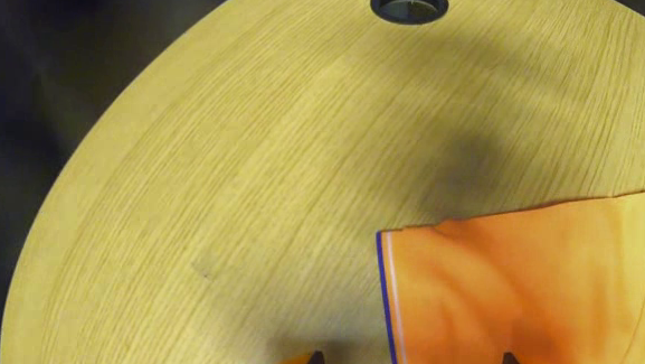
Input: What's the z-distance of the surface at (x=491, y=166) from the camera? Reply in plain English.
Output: Close to 0.166 metres.
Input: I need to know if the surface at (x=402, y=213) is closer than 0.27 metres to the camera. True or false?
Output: true
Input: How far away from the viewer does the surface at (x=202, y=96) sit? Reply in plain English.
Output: 0.223 metres, roughly.
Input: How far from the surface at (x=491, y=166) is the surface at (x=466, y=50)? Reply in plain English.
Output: About 0.094 metres apart.
